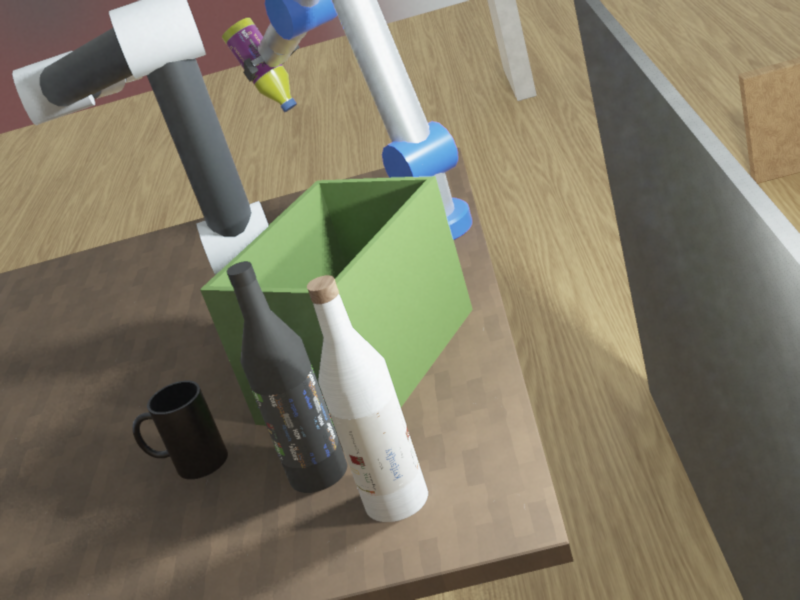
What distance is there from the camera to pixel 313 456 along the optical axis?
4.397 feet

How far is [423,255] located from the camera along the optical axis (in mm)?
1512

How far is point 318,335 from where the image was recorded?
1.371 metres

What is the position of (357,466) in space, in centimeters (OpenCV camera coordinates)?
(-4.8, 18.7, 124.8)

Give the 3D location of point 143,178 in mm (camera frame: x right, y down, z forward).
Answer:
(-1077, -510, 4677)

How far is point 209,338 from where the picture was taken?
1.783m

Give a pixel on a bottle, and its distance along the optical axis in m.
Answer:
[365, 413], 1.205 m

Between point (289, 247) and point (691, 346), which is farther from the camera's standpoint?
point (691, 346)

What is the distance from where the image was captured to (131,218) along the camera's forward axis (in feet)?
14.150

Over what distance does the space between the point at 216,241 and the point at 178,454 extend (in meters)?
0.347

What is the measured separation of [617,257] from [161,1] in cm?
187.1

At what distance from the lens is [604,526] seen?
2.179 metres

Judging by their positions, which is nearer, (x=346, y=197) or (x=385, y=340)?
(x=385, y=340)

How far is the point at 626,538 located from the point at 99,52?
1308 mm

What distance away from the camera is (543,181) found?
360.3 centimetres

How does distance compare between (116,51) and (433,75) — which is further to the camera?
(433,75)

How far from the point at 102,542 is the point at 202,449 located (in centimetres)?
16.7

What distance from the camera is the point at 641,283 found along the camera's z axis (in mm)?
2167
